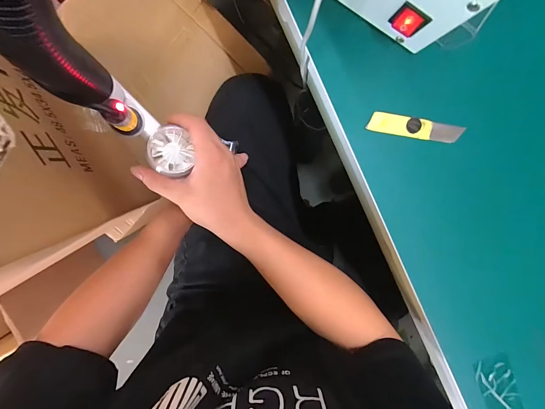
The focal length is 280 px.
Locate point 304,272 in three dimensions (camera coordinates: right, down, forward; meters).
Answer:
(0.035, 0.074, 0.308)

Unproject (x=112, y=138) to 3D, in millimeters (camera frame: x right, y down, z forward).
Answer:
(-268, -111, 475)

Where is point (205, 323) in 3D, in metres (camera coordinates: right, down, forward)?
(-0.081, 0.144, 0.343)

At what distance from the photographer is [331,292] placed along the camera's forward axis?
31.4 centimetres

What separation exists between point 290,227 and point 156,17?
0.47m

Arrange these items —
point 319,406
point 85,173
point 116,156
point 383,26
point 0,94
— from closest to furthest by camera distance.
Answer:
point 319,406
point 383,26
point 0,94
point 85,173
point 116,156

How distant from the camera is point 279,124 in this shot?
0.48m

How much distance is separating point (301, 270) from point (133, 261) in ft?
0.65

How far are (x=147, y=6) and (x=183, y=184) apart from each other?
446 mm

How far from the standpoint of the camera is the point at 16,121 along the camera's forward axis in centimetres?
30.7

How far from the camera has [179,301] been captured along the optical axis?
1.530 feet

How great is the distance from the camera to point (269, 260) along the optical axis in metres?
0.30

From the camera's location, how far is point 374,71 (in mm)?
648

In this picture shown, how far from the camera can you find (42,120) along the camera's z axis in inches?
13.97

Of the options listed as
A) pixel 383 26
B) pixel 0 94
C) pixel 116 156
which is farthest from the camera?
pixel 116 156

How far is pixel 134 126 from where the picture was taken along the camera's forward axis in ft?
0.74

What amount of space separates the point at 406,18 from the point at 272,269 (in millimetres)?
259

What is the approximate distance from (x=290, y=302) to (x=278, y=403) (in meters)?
0.11

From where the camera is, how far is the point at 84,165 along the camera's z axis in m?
0.38

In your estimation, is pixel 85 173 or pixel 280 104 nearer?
pixel 85 173

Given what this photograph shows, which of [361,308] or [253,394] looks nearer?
[253,394]

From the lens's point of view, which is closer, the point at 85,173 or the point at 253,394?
the point at 253,394

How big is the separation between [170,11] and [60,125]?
1.016 ft
